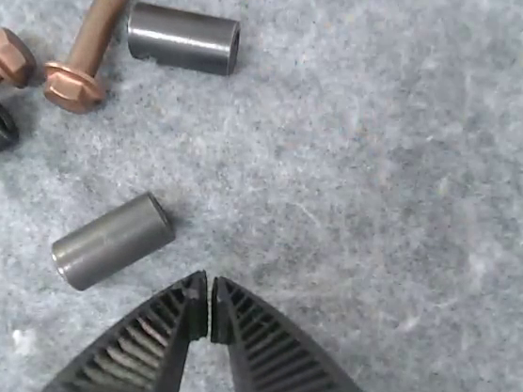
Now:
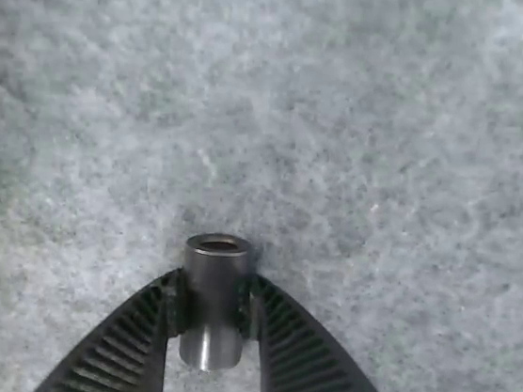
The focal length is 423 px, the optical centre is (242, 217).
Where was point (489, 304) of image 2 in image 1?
out of view
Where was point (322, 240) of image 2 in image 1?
[479, 53]
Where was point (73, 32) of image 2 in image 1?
out of view
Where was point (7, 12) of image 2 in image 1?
out of view
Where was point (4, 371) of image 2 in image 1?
[181, 128]
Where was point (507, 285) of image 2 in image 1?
out of view
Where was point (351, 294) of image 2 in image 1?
[500, 102]
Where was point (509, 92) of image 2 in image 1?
out of view
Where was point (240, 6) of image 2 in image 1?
out of view
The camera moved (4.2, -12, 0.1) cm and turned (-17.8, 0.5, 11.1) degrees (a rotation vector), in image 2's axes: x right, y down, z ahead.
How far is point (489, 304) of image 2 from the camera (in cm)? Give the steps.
Match in image 1: out of view, so can't triangulate
Depth ≈ 12.3 cm
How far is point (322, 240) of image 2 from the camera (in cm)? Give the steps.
Match in image 1: (479, 53)
Lens distortion: small
Without the rotation = (479, 53) rotated by (17.8, -0.5, -11.1) degrees = (468, -180)
Disparity in y = -180 - 240 = -420 px
Pixels from centre = -180 - 217 = -397 px
Depth = (focal length × move down - pixels from centre × move ahead) / disparity = (423 × (-12) - (-397) × 0.1) / (-420) = (-5076 - (-39.7)) / (-420) = -5036.3 / (-420) = 12.0 cm
